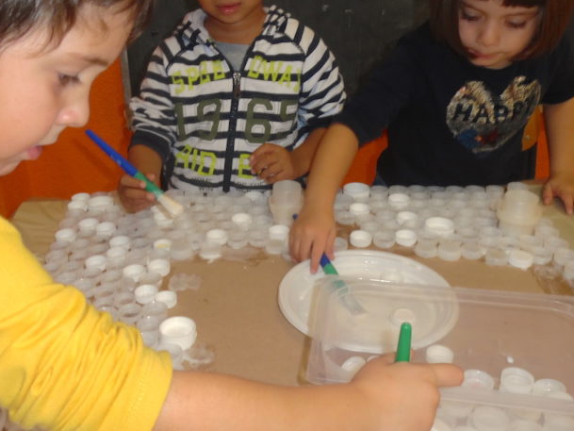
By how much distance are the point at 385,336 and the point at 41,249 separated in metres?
0.54

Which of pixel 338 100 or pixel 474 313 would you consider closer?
pixel 474 313

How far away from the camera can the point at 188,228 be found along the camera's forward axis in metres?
0.95

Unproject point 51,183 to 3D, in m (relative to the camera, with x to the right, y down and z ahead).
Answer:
(-0.81, -0.11, 1.97)

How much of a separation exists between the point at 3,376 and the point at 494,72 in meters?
1.17

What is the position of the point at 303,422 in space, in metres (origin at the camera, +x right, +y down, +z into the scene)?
(0.01, 0.17, 0.50)

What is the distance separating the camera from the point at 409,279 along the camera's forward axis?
0.85 m

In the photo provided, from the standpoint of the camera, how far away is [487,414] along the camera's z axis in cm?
60

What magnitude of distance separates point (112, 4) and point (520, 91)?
1043 mm

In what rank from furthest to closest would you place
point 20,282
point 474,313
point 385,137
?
point 385,137, point 474,313, point 20,282

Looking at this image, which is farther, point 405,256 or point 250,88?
point 250,88

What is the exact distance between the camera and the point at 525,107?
1343 mm

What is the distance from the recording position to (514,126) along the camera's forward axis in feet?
4.49

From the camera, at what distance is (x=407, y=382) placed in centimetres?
54

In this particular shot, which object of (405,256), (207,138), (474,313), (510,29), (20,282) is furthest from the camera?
(207,138)

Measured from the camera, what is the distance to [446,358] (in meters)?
0.69

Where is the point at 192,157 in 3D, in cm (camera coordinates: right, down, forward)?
(-22, -14, 137)

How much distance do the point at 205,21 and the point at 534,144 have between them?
2.73 feet

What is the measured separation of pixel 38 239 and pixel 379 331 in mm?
561

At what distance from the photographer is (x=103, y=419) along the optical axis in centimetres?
43

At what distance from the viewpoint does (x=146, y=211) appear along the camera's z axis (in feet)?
3.29

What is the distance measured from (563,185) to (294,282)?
1.83 ft

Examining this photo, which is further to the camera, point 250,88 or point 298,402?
point 250,88
